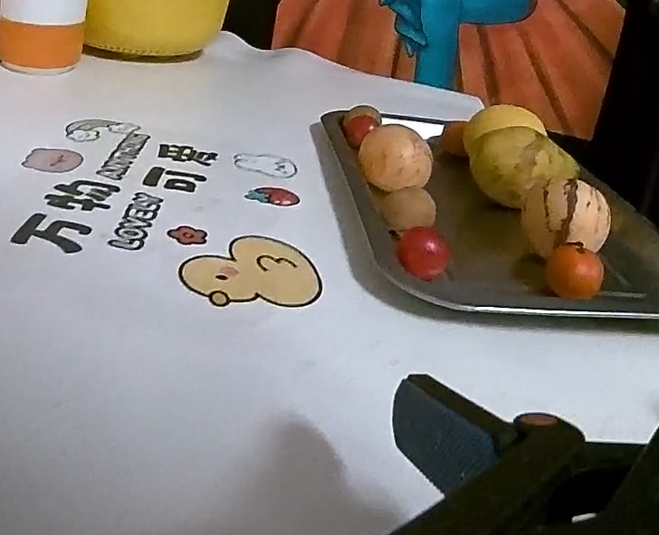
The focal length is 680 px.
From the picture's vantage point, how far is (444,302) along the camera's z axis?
0.28m

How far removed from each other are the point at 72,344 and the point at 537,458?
0.17 m

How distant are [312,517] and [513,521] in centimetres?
11.0

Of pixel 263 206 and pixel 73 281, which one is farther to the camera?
pixel 263 206

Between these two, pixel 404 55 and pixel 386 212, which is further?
pixel 404 55

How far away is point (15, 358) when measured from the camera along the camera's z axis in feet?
0.65

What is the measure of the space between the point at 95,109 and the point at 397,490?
0.38 m

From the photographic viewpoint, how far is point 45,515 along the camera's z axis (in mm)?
150

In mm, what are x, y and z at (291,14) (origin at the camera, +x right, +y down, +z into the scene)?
(-49, -393, 1001)

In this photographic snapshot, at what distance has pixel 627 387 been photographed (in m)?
0.27

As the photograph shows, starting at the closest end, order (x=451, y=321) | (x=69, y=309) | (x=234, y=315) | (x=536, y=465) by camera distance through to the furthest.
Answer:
(x=536, y=465)
(x=69, y=309)
(x=234, y=315)
(x=451, y=321)

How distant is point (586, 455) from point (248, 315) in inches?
7.12

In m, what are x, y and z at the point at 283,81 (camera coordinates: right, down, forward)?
(-0.042, -0.185, 0.651)

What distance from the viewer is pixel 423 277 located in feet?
1.01

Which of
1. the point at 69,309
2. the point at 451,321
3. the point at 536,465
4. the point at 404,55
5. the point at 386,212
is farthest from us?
the point at 404,55

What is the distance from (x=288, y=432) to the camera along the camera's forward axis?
0.20m

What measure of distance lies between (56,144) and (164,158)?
0.221ft

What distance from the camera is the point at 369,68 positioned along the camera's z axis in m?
1.05

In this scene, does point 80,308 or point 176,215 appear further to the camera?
point 176,215

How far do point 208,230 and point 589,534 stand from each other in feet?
0.89

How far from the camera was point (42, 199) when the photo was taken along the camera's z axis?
30.8cm

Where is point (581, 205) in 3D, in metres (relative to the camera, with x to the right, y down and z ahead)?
(0.134, -0.030, 0.335)

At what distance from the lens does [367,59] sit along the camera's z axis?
104.6 centimetres
